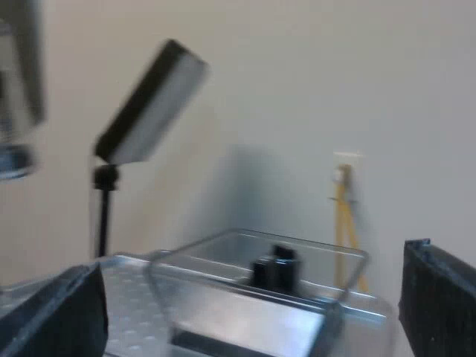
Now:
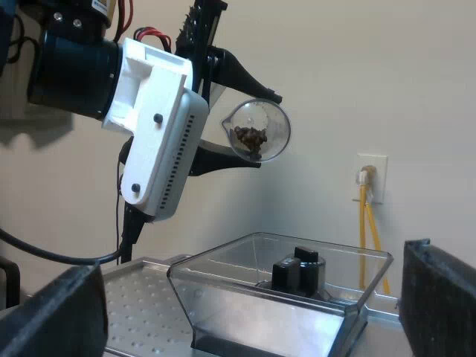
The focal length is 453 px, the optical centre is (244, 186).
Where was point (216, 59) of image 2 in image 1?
moved
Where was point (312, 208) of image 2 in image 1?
[288, 205]
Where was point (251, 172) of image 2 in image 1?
[226, 169]
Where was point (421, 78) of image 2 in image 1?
[398, 80]
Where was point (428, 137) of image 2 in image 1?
[403, 139]
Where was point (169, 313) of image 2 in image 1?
[146, 309]
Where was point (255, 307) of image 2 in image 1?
[234, 304]
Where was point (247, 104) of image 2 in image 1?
moved
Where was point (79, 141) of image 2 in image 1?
[53, 132]
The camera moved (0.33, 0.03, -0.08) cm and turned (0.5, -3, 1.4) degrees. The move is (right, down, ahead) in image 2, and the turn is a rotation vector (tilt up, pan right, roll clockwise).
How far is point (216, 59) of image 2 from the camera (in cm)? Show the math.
In image 1: it moved, so can't triangulate
Depth: about 35.2 cm
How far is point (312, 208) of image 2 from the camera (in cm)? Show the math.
In image 1: (288, 205)
Lens distortion: small
Without the rotation = (288, 205) rotated by (-0.5, 3, -1.4) degrees = (313, 208)
Parallax in x = 313 - 312 = 1 px, too small to triangulate
Depth: about 122.2 cm
